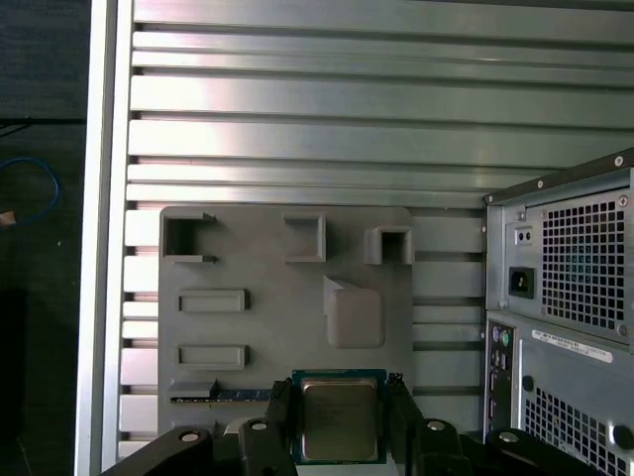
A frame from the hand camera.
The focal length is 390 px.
**What distance is pixel x=516, y=142 from the camera at?
(A) 58.9 cm
(B) 35.7 cm**
(B) 35.7 cm

**What's the range from the camera to pixel x=535, y=209?
(A) 137.3 cm
(B) 29.7 cm
(C) 63.9 cm**
(B) 29.7 cm

**What distance separates pixel x=110, y=57 from pixel x=573, y=412?
(A) 20.3 cm
(B) 44.4 cm
(C) 9.3 cm
(D) 4.2 cm**
(B) 44.4 cm

**Is it more than 70 cm from the camera to pixel x=49, y=430?
(A) Yes
(B) No**
(A) Yes

**Please estimate how far pixel x=455, y=413 lies from pixel x=535, y=209.
(A) 10.2 cm
(B) 18.8 cm**
(B) 18.8 cm

